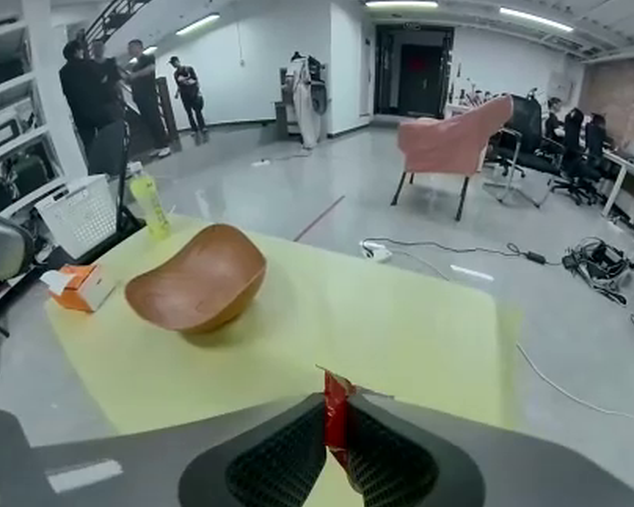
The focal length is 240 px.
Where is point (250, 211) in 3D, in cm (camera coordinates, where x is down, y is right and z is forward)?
(-32.3, -50.5, 178.2)

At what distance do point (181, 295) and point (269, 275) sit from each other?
6.80 inches

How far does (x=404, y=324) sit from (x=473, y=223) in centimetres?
150.6

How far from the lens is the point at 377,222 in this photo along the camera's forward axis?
151.1cm

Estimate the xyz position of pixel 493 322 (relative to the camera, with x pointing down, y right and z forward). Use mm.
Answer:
(114, 301, 331)

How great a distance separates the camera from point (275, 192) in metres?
2.05

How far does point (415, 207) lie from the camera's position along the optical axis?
1677 millimetres

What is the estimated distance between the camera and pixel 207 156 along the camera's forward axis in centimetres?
323.4

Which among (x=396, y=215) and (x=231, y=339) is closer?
(x=231, y=339)

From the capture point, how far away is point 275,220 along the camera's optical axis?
1.62m

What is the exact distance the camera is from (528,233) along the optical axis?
1358mm

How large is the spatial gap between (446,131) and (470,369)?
1485mm

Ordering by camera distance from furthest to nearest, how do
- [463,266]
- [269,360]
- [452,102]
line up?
[452,102], [463,266], [269,360]

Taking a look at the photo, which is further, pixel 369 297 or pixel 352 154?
pixel 352 154

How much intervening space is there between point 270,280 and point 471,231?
145.3 cm

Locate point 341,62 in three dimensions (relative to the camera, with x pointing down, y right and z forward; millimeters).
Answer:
(-3444, 366, 3682)

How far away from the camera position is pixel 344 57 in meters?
3.72

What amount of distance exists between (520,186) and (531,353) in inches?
97.92

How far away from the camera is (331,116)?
155.56 inches

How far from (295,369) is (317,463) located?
23.3 cm

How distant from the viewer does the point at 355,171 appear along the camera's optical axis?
2.42 m

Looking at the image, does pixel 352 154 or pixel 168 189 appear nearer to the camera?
pixel 168 189

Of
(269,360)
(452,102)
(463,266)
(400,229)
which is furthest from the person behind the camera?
(452,102)
